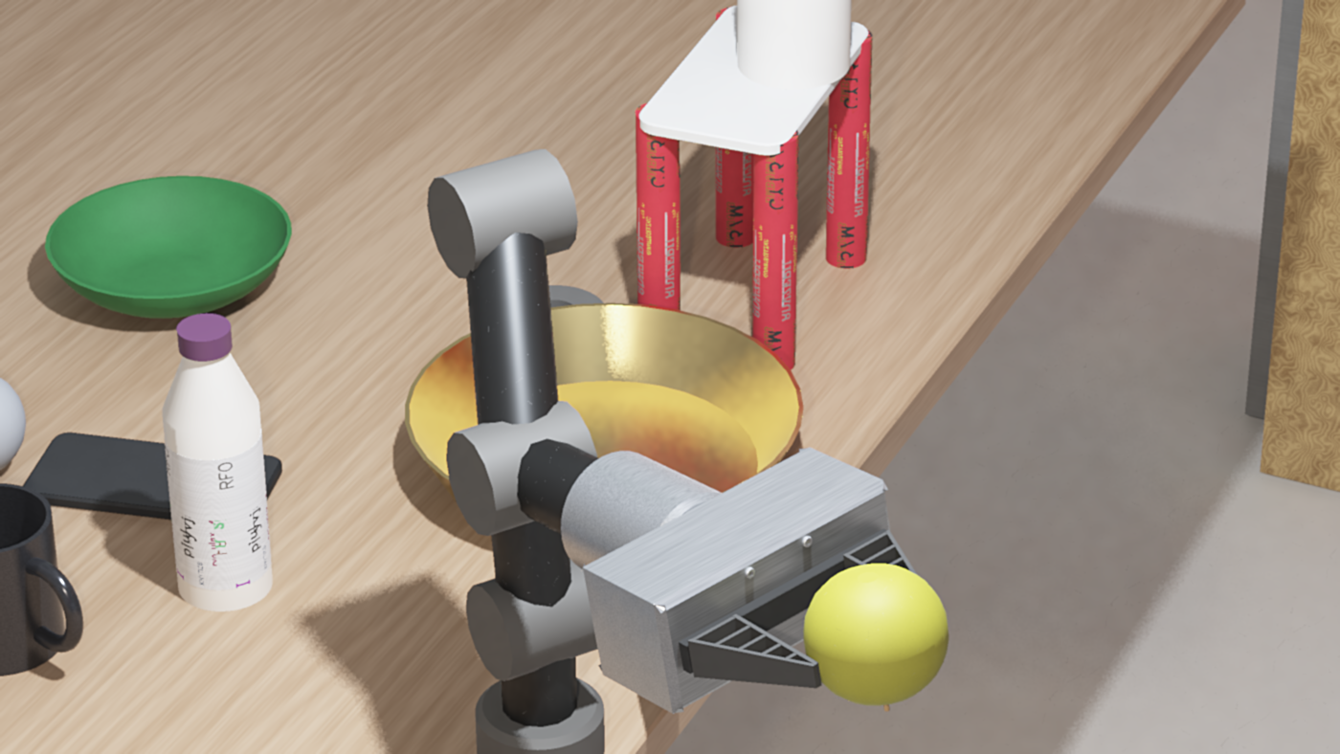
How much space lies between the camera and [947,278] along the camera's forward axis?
2459mm

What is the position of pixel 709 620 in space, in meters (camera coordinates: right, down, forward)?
(0.018, 0.109, 1.665)

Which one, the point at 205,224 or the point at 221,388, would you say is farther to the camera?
the point at 205,224

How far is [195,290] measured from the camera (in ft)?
8.019

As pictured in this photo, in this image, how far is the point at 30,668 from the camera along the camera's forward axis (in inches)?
82.68

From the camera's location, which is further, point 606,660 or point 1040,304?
point 1040,304

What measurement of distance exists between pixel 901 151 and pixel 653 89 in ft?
0.648

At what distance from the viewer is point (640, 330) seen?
7.692 feet

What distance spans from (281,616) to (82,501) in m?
0.168

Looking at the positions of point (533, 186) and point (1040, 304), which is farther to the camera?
point (1040, 304)

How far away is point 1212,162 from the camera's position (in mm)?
4246

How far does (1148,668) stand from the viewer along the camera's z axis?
3.435m

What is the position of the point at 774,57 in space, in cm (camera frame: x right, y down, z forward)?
(6.5, -19.8, 232.1)

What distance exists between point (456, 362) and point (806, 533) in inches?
25.66

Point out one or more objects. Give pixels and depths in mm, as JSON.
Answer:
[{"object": "bottle", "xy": [215, 473], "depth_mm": 2097}, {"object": "mug", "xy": [33, 586], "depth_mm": 2076}]

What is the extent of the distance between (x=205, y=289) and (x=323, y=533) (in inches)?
11.54

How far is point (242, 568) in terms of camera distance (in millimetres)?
2136

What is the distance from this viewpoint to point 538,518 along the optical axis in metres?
1.804
